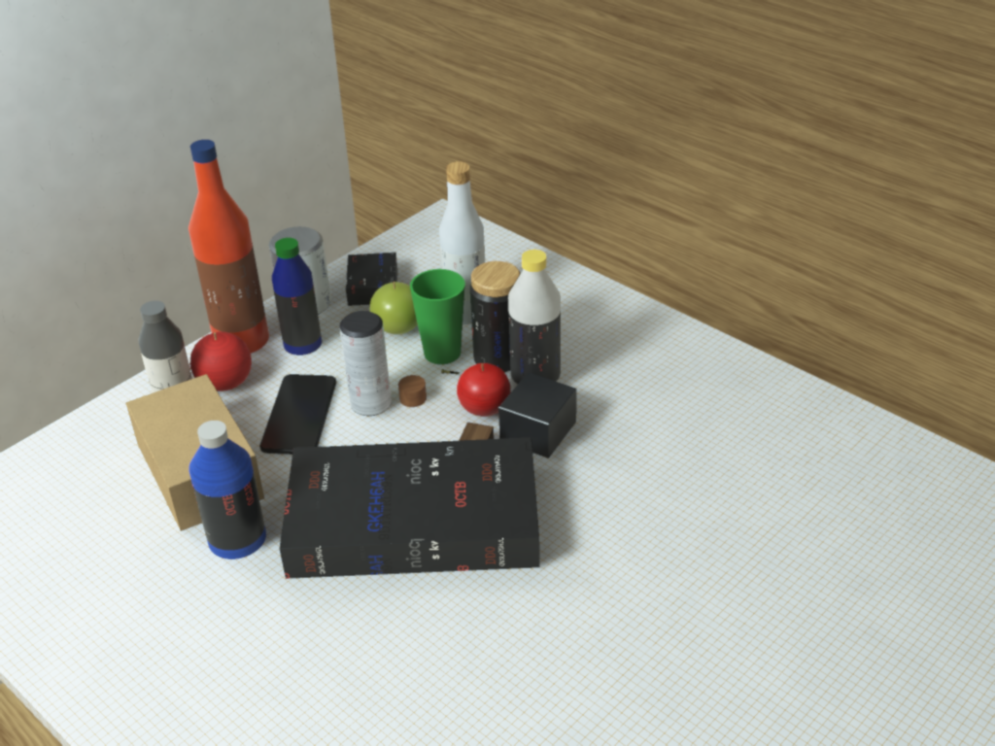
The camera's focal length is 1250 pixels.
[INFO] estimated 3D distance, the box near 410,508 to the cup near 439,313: 0.3 m.
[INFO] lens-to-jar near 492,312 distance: 1.6 m.
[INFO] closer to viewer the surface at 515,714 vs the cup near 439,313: The surface at 515,714.
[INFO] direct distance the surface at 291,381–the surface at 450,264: 0.3 m.
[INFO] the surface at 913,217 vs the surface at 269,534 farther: The surface at 913,217.
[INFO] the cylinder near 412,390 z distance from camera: 1.6 m.
